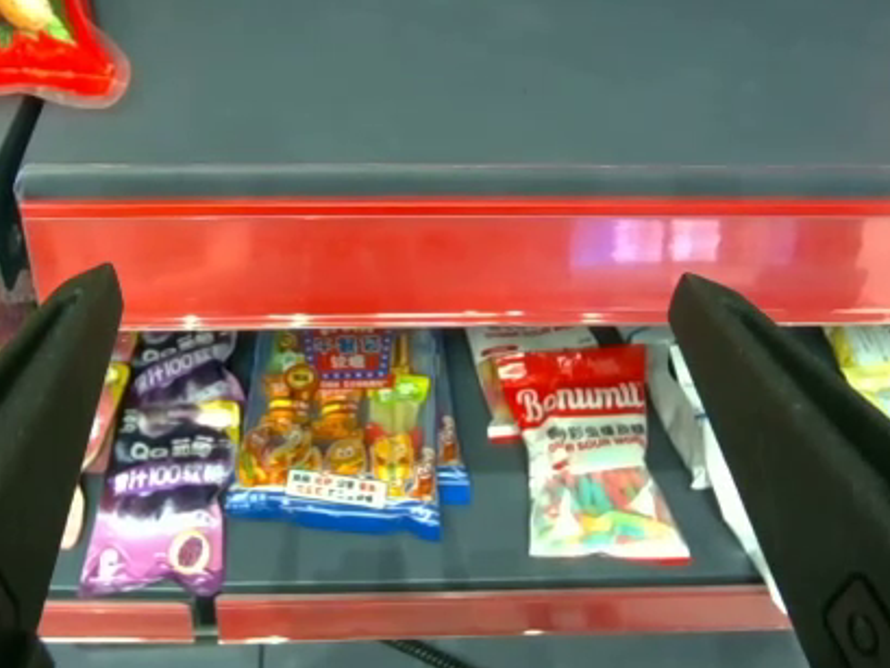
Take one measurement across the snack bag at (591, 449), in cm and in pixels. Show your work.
Physical size ≈ 16.5 cm
Edges: (574, 351), (609, 553)
Size in pixels = sqrt((609 - 574)^2 + (553 - 351)^2) = 205 px
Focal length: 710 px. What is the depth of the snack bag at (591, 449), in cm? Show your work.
Depth = focal length * physical size / size in pixels = 710 * 16.5 / 205 = 57.1 cm
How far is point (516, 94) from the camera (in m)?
0.23
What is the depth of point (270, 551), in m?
0.52
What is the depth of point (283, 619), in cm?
51.8
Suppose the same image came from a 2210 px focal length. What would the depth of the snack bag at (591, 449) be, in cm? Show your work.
Depth = focal length * physical size / size in pixels = 2210 * 16.5 / 205 = 177.9 cm
